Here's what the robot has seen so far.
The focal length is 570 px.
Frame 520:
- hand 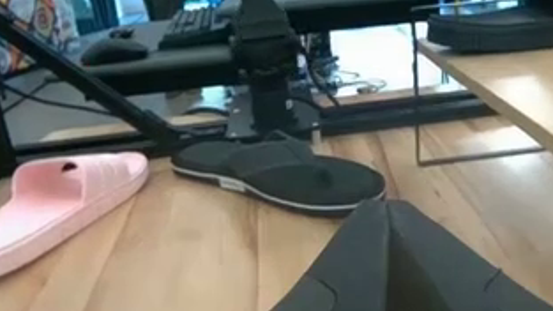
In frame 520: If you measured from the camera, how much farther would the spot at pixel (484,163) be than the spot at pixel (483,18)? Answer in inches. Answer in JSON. {"estimate_in": 5.0}
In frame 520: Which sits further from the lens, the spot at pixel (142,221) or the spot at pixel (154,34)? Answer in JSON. {"estimate": "spot at pixel (154,34)"}
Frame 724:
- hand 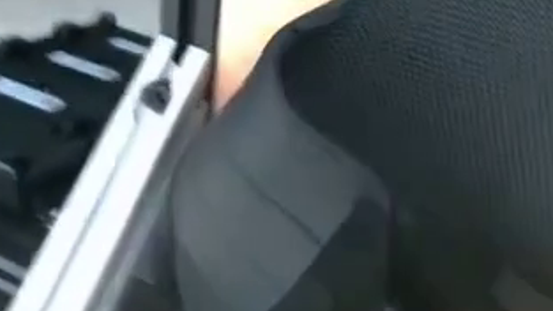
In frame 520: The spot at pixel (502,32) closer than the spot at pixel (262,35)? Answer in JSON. {"estimate": true}
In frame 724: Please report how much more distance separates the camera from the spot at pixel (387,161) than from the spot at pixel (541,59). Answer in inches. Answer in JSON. {"estimate_in": 0.9}
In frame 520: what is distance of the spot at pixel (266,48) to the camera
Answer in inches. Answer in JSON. {"estimate_in": 28.6}
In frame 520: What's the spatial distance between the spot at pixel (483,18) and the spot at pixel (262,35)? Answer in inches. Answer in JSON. {"estimate_in": 11.8}
